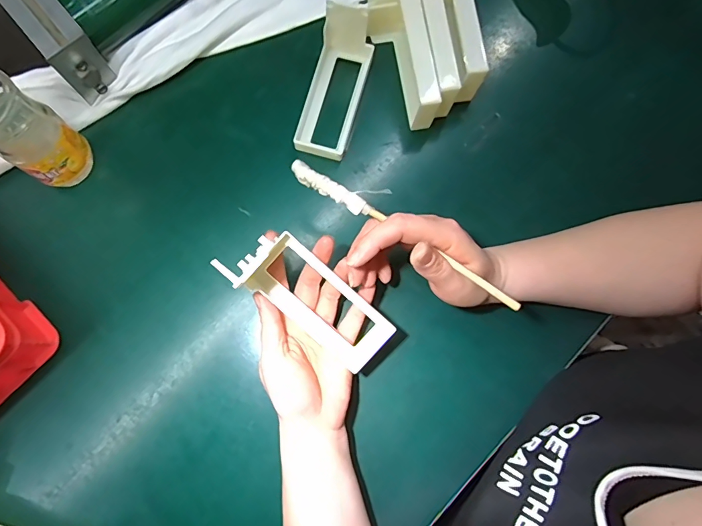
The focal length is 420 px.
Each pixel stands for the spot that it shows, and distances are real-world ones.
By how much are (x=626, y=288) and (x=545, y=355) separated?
0.286ft

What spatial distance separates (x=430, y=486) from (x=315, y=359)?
153 millimetres

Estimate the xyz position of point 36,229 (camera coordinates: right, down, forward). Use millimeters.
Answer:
(-326, -35, 400)

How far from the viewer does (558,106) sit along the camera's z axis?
0.476 metres

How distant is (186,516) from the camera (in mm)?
348

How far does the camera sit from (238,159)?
0.430 metres

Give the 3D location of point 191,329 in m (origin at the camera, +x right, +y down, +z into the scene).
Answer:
(-0.154, 0.064, 0.386)

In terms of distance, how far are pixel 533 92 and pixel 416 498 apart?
1.387 feet

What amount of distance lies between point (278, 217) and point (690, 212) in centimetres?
35.4

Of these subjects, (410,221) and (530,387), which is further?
(530,387)

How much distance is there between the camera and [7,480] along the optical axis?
1.129 feet

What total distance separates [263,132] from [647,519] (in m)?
0.424

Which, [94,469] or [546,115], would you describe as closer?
[94,469]

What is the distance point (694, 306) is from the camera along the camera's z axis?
0.377 m

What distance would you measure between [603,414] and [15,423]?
1.548 ft

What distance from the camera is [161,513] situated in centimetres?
34.7

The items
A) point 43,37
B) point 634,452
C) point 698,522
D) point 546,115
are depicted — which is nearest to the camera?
point 698,522

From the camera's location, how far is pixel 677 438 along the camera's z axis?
23.9 cm

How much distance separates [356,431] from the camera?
1.231 ft

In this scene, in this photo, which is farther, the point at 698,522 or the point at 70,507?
the point at 70,507

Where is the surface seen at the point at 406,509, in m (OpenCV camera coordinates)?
(0.046, 0.211, 0.363)

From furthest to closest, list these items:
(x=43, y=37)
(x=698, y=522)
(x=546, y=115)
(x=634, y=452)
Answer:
1. (x=546, y=115)
2. (x=43, y=37)
3. (x=634, y=452)
4. (x=698, y=522)

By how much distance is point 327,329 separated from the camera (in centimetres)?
35.1
